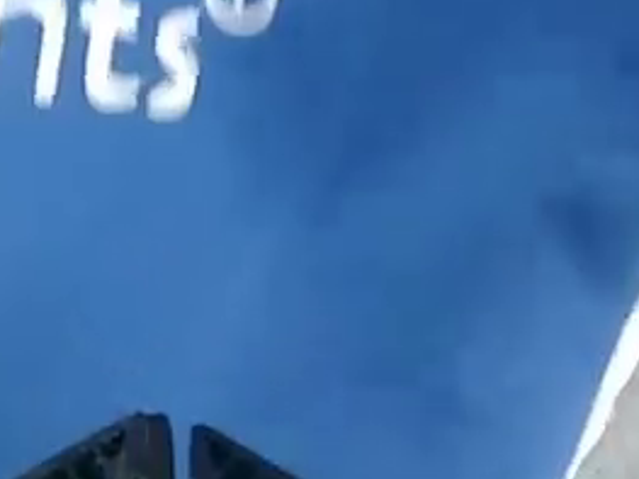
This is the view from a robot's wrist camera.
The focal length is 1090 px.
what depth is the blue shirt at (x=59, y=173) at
The depth is 0.146m.
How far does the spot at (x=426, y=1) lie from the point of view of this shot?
Approximately 0.140m.
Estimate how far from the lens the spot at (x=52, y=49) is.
Roughly 0.143m.
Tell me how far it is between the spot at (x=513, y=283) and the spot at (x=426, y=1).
That's roughly 0.037m.
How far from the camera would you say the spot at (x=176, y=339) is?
0.150m from the camera.
